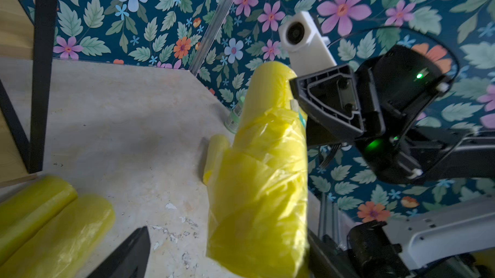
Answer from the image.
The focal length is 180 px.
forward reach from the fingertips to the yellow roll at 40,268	29 mm
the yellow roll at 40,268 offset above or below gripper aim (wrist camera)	down: 82 mm
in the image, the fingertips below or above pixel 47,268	above
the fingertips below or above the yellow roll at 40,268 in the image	above
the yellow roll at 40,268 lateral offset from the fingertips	left: 160 mm
